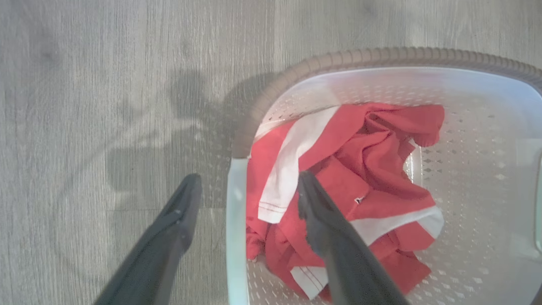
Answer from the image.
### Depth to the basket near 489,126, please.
25.5cm

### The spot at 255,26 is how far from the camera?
28.5cm

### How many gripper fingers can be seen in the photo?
Two gripper fingers can be seen.

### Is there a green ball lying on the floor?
No, there isn't one.

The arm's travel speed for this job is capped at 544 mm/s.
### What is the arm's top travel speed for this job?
544 mm/s

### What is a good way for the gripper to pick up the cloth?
Pinch a raised fold and lift gently.

